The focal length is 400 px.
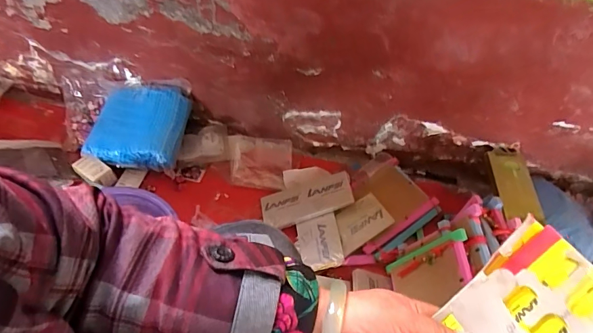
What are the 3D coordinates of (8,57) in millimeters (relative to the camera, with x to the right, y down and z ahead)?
(-748, -284, 1043)

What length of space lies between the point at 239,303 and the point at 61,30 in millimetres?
898

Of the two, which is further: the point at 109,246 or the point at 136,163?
the point at 136,163

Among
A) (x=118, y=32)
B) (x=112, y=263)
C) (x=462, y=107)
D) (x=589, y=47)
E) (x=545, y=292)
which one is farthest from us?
(x=118, y=32)

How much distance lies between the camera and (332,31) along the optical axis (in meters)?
0.750

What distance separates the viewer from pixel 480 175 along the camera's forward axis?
39.79 inches

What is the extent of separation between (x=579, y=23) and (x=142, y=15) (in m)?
0.808

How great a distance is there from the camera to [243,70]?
2.917 feet

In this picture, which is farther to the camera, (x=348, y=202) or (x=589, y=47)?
(x=348, y=202)

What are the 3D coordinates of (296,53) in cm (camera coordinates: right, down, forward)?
(-0.1, -23.0, 81.4)

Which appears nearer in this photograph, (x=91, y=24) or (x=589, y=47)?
(x=589, y=47)

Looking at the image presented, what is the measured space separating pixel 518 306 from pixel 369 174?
0.613m

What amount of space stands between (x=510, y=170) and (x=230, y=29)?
2.183ft

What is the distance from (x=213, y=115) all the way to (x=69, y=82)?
39.4cm

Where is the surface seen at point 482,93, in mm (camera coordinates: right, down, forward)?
(370, -146, 799)

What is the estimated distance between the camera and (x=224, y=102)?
986 mm

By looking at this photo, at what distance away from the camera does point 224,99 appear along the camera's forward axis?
0.977 m

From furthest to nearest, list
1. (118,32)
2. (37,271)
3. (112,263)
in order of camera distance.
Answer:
(118,32) > (112,263) > (37,271)

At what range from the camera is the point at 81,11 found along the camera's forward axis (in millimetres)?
871

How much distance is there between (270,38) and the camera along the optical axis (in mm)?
808

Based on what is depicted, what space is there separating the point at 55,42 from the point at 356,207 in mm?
811

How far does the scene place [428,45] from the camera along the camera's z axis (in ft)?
2.426

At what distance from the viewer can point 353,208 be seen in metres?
0.899
